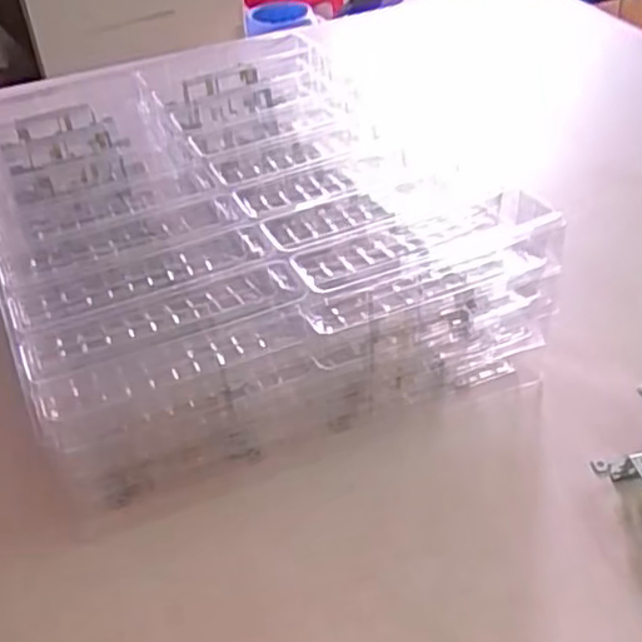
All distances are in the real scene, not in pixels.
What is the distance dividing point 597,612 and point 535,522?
2.65 inches

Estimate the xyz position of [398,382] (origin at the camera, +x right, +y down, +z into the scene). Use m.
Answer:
(0.052, 0.045, 0.528)

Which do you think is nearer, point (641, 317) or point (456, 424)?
point (456, 424)

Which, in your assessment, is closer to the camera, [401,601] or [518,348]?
[401,601]

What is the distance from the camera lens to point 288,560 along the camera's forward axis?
1.444ft

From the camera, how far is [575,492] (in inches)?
18.87

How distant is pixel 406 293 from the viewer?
1.643 ft

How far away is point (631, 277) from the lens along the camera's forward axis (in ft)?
2.08

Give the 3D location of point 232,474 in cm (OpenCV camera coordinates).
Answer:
(-5.9, 10.3, 49.1)

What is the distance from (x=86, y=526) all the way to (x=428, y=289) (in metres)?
0.26

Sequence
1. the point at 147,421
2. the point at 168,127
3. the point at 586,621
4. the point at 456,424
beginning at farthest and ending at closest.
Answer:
the point at 168,127 → the point at 456,424 → the point at 147,421 → the point at 586,621

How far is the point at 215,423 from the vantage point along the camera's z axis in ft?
1.53

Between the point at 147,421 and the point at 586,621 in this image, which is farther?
the point at 147,421

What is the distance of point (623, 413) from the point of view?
53.5 centimetres

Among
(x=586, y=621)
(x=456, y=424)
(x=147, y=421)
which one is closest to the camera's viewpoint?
(x=586, y=621)

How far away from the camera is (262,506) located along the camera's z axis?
0.47 meters

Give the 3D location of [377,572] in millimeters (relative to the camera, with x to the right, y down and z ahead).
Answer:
(33, 150, 433)

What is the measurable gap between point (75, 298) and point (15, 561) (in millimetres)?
179

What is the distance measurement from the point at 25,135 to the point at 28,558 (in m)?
0.39

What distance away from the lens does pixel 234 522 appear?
466mm

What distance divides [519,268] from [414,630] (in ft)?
0.79

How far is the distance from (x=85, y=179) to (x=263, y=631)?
1.340ft

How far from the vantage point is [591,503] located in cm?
47.2
